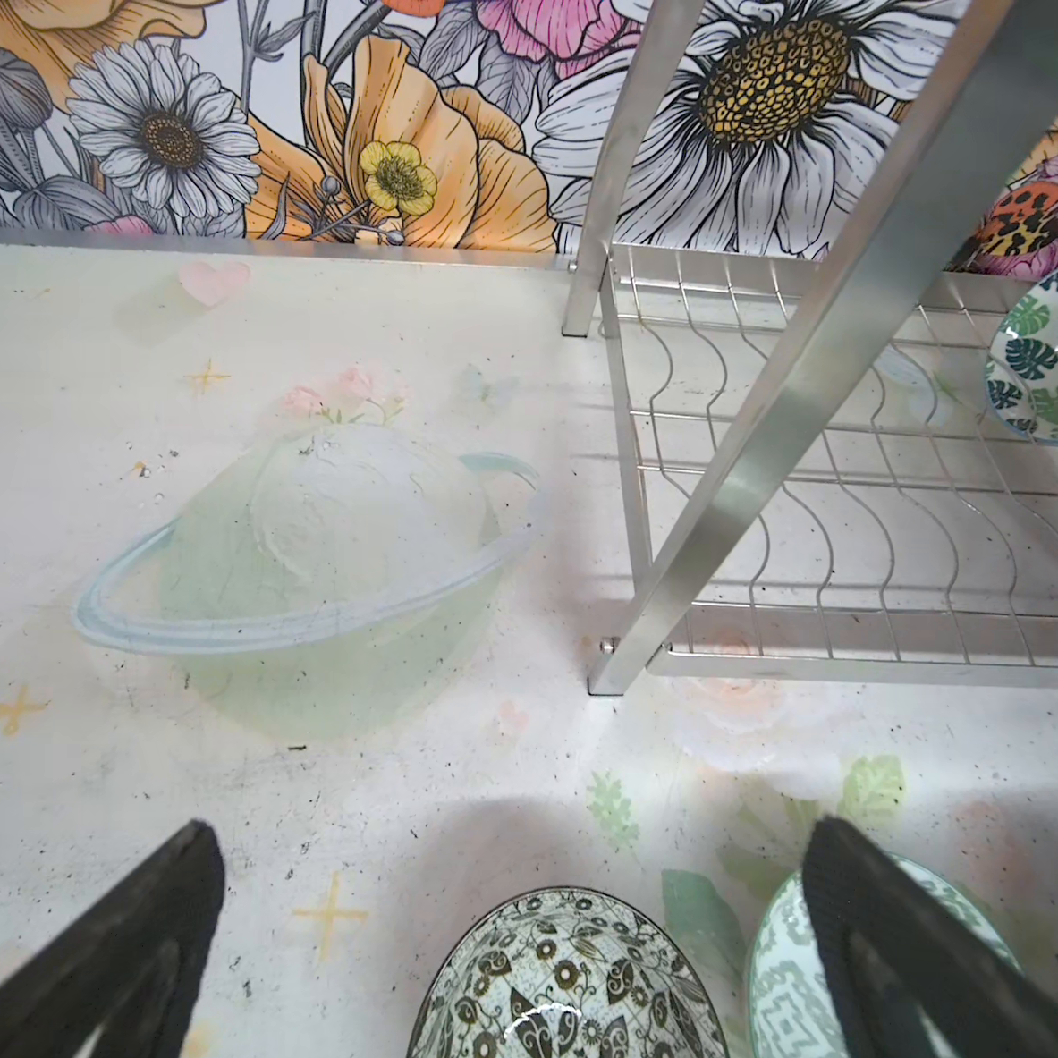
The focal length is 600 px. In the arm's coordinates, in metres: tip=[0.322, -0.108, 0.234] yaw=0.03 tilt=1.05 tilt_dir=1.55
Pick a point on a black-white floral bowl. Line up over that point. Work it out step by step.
Black-white floral bowl: at (566, 986)
Spot straight below the gripper: (467, 918)
Gap right in the image ≈ 0.043 m
Gap up in the image ≈ -0.024 m
Image right, in the arm's axes = (cos(yaw), sin(yaw)) = (cos(0.03), sin(0.03)) = (1.000, 0.030)
Image up, in the arm's axes = (-sin(yaw), cos(yaw)) = (-0.030, 1.000)
Move = gap right × image right + gap up × image up = 0.043 × (1.000, 0.030) + (-0.024) × (-0.030, 1.000) = (0.044, -0.023) m
Goal = tip + move = (0.322, -0.108) + (0.044, -0.023) = (0.366, -0.131) m
Length of the move = √(0.044² + (-0.023)²) = 0.050 m
Lined up before the move (within 0.02 m)? 0.050 ≥ 0.02, so no
